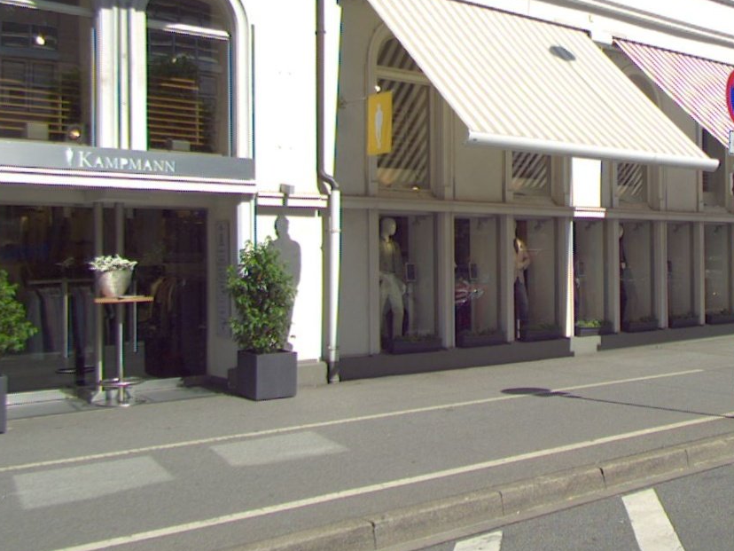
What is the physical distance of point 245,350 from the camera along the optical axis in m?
10.3

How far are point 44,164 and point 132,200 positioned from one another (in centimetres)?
119

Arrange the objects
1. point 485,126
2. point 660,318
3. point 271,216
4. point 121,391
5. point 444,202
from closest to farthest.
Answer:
1. point 485,126
2. point 121,391
3. point 271,216
4. point 444,202
5. point 660,318

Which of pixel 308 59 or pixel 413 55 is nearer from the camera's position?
pixel 413 55

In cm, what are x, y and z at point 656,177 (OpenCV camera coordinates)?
(504, -164, 1481)

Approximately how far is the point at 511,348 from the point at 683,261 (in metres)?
4.97

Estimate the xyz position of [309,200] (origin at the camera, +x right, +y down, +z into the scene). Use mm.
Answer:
(-666, -873, 10823)

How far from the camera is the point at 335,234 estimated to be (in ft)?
35.9

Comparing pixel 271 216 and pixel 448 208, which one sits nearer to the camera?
pixel 271 216

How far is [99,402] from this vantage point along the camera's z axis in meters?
10.1

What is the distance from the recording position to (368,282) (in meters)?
11.5

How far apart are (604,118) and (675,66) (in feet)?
12.5

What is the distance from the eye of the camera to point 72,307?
1182 centimetres

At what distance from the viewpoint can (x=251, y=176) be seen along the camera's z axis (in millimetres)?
10399

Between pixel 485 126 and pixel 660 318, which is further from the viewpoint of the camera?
pixel 660 318

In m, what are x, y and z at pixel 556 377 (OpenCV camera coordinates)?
(2.43, 1.25, 11.08)

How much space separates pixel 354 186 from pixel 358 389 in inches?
99.8

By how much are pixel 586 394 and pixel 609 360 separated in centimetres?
333

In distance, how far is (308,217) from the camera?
35.9 ft

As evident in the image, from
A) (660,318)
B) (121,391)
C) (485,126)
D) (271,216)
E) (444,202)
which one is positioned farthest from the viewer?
(660,318)

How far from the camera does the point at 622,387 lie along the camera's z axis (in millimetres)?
10102

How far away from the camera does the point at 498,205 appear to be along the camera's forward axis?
41.2 ft

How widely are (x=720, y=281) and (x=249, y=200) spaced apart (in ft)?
33.5
